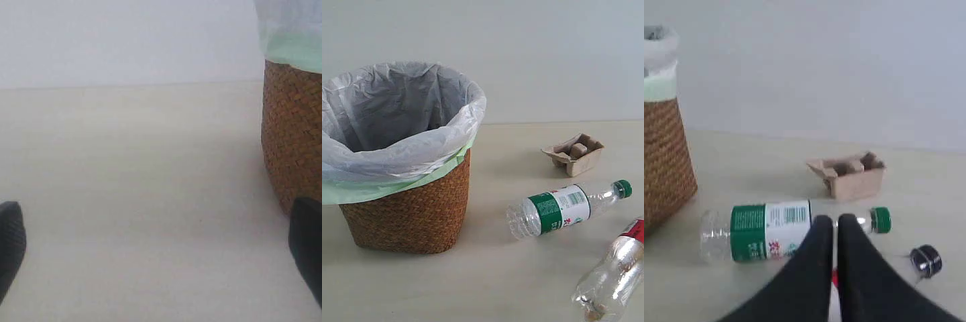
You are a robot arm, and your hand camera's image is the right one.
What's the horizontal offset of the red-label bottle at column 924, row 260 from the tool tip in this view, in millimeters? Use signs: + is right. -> +93
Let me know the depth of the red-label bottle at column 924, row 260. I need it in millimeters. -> 347
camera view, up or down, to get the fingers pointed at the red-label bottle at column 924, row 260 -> down
